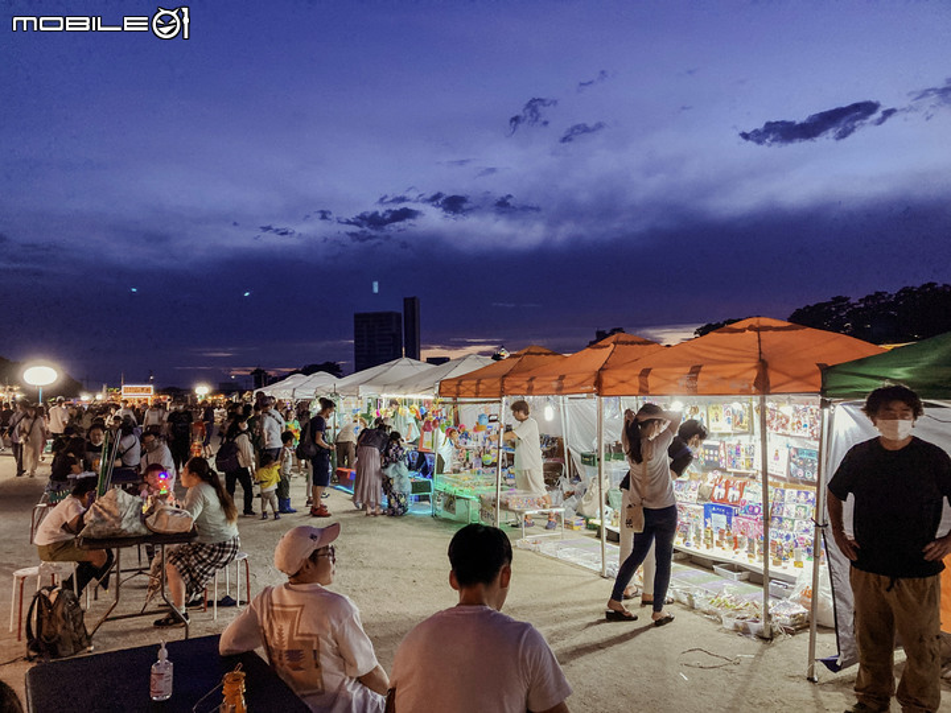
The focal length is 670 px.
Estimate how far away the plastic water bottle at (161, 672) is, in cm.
233.2
